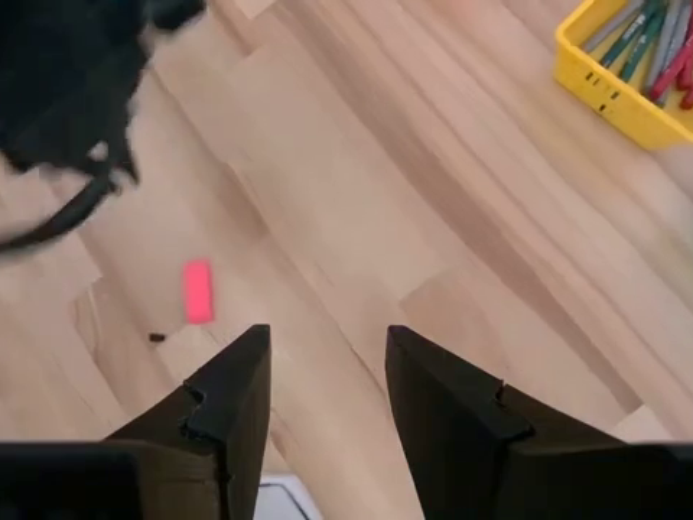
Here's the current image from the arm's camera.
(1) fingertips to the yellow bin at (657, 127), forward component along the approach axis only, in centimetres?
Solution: 21.3 cm
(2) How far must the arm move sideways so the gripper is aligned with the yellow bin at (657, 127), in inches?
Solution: 8.8 in to the right
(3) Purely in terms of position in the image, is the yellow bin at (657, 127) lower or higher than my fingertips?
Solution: higher
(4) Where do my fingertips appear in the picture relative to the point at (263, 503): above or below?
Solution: above
